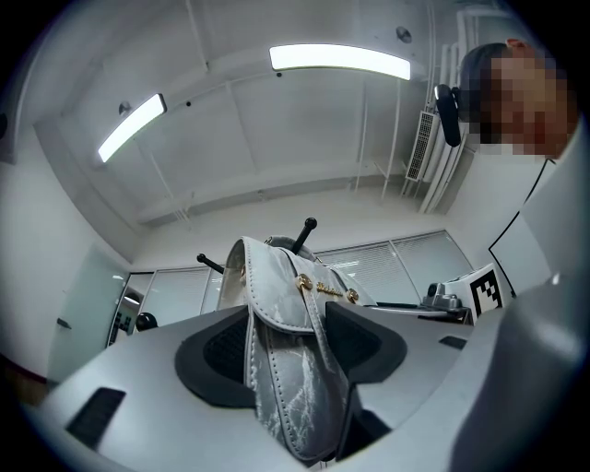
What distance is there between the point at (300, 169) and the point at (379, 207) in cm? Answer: 138
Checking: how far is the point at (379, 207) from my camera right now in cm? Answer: 199
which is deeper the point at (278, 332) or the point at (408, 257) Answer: point at (408, 257)
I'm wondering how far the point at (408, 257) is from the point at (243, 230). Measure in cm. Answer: 228
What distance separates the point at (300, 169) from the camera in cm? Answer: 200
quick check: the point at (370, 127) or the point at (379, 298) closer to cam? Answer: point at (379, 298)
